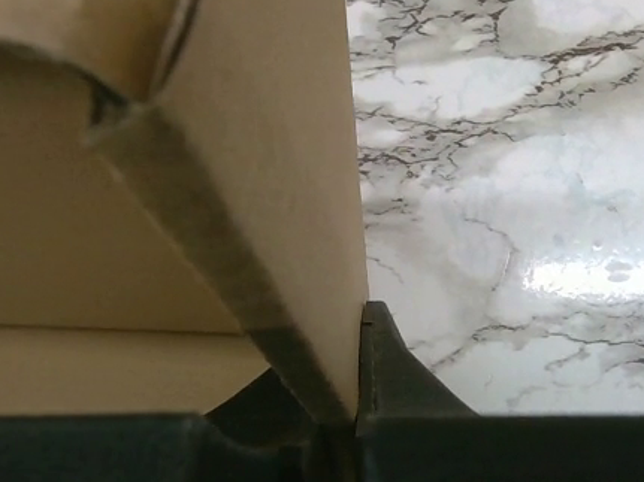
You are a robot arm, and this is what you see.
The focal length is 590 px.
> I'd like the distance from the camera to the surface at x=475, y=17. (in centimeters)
22.7 cm.
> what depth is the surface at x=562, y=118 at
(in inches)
8.4 in.
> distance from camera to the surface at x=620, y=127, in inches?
8.1 in.
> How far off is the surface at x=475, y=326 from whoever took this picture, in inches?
8.2 in.
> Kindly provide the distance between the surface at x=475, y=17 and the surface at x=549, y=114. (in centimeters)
5.0 cm.
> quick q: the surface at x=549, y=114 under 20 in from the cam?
Yes.
